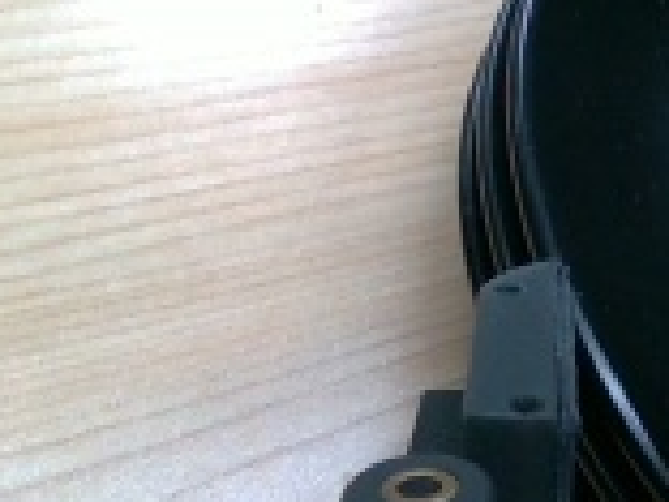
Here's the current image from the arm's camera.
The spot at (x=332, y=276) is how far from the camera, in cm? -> Approximately 16.5 cm.
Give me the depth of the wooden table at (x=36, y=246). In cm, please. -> Approximately 16.5 cm.
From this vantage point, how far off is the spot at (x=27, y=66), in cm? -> Approximately 18.7 cm.
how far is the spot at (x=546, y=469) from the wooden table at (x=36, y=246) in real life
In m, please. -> Approximately 0.113 m.
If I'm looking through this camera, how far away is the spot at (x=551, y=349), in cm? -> Approximately 8.1 cm.
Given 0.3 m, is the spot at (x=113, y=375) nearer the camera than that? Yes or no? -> Yes.
